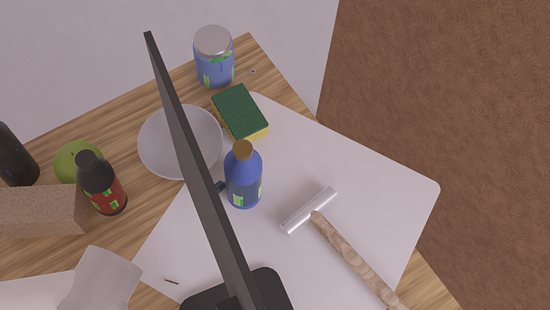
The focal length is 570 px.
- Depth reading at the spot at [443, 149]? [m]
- Roughly 1.204m
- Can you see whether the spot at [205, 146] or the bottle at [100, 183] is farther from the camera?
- The spot at [205, 146]
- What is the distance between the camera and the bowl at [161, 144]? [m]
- Roughly 1.020m
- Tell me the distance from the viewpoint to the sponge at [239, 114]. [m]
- Roughly 1.017m
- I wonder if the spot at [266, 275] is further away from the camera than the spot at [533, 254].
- No
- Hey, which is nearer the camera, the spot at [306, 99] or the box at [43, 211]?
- The box at [43, 211]
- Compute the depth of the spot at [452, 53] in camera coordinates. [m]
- Roughly 1.019m
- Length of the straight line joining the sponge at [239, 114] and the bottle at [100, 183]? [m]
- Roughly 0.282m
